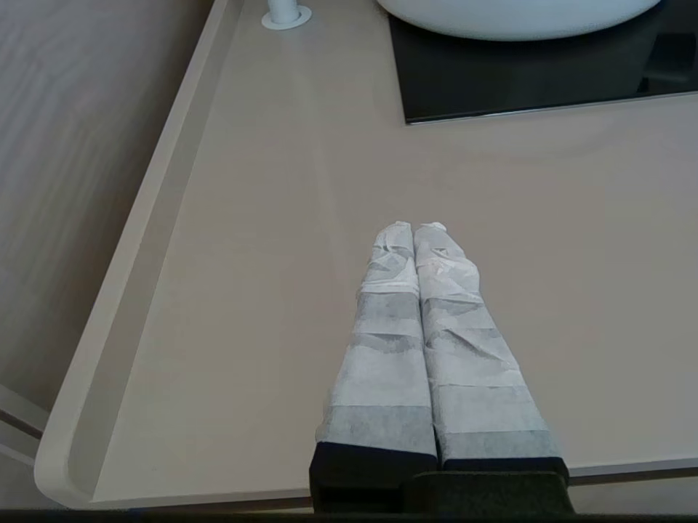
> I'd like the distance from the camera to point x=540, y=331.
about 255 mm
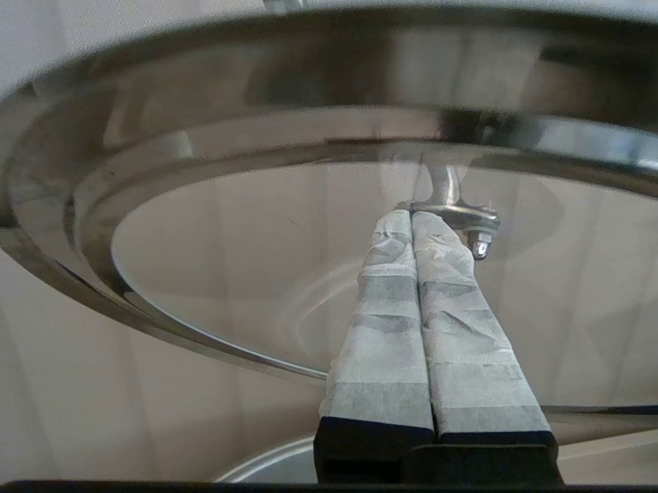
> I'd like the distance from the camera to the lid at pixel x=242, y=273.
about 324 mm
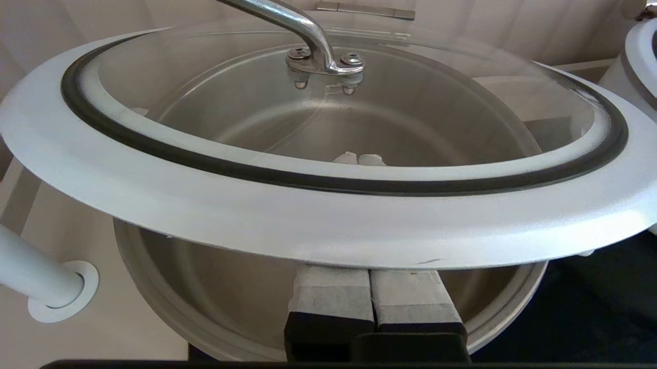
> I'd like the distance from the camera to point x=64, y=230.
about 351 mm
